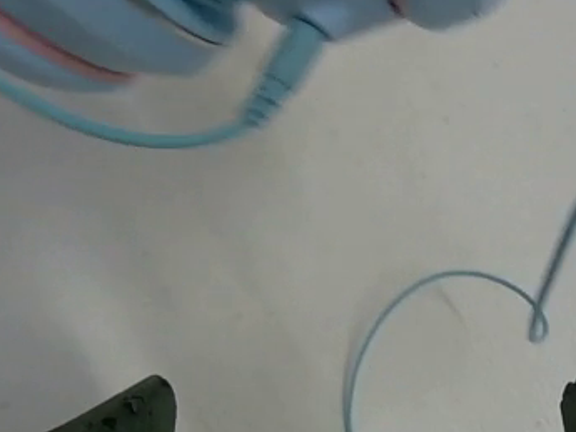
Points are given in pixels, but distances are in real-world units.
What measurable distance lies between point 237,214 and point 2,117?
110 millimetres

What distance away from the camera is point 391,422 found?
0.277 metres

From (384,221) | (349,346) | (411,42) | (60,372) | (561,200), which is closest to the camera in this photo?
(60,372)

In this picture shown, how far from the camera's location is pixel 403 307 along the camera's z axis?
11.87 inches

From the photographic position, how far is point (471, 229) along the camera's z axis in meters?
0.326

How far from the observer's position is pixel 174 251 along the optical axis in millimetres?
296

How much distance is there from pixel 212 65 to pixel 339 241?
0.357 feet

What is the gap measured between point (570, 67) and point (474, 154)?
97 mm

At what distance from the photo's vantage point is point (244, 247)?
0.990 feet

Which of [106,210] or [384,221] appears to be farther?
[384,221]

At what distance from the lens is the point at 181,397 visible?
0.269 metres

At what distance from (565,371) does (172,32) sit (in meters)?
0.247

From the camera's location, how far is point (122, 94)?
32.5cm

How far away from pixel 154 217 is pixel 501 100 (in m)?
0.201

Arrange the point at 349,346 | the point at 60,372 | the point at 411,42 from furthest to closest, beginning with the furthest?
the point at 411,42, the point at 349,346, the point at 60,372

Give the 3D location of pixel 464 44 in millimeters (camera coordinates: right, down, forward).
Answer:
(101, -98, 378)

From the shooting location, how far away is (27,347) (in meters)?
0.269

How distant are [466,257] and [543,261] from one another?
0.044 m

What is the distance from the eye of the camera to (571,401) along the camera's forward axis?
0.133m

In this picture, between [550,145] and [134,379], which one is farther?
[550,145]

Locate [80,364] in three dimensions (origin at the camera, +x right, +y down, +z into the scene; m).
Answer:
(-0.083, 0.061, 0.269)

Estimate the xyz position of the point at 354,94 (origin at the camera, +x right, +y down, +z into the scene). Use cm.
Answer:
(3.5, -6.2, 34.9)
